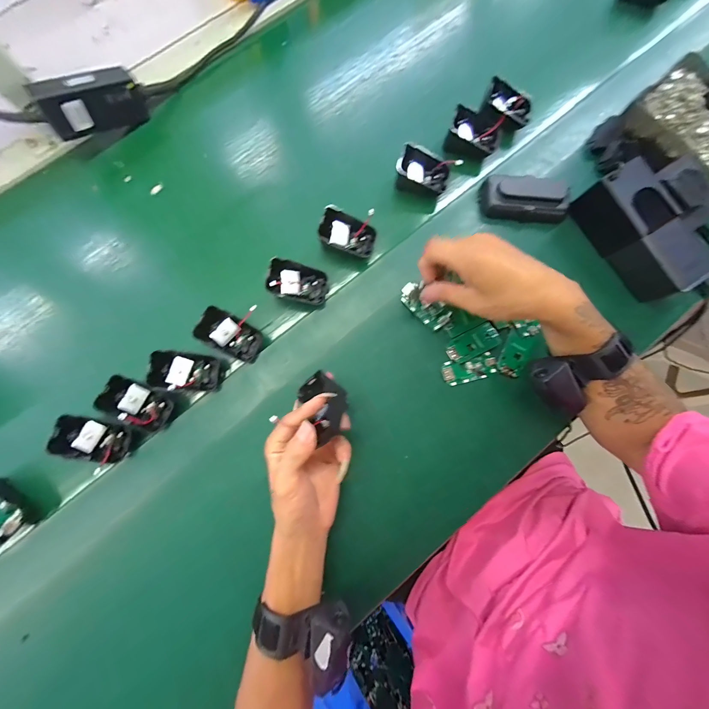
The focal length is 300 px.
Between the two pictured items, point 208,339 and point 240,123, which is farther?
point 240,123

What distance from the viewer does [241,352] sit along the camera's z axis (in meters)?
0.359

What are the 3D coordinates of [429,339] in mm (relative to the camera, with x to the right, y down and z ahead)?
(89, -18, 364)

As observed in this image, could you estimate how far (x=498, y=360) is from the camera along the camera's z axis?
360mm

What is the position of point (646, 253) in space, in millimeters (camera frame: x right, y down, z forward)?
(331, -114, 345)

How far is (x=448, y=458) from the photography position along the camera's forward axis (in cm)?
34.3

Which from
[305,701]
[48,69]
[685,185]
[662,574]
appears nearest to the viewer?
[662,574]

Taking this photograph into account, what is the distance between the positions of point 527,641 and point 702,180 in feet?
1.763

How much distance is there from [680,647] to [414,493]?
205 millimetres

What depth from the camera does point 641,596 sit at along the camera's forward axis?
23.6 cm

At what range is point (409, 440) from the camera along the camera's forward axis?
0.355 m

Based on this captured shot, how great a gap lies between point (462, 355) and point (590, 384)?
126 millimetres

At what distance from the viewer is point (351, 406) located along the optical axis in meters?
0.371

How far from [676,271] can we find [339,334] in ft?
1.247

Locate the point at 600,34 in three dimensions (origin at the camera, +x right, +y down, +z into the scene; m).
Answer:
(0.465, -0.603, 0.574)

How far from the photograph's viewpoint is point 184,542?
2.303ft

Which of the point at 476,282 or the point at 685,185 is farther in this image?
the point at 685,185

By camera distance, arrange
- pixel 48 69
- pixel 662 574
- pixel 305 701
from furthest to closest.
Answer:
pixel 48 69 → pixel 305 701 → pixel 662 574

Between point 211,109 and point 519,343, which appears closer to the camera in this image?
point 519,343

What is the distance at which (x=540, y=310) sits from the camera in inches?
10.51

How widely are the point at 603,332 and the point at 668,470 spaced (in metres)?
0.141

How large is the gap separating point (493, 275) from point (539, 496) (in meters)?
0.338

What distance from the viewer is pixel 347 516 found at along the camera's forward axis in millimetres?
327
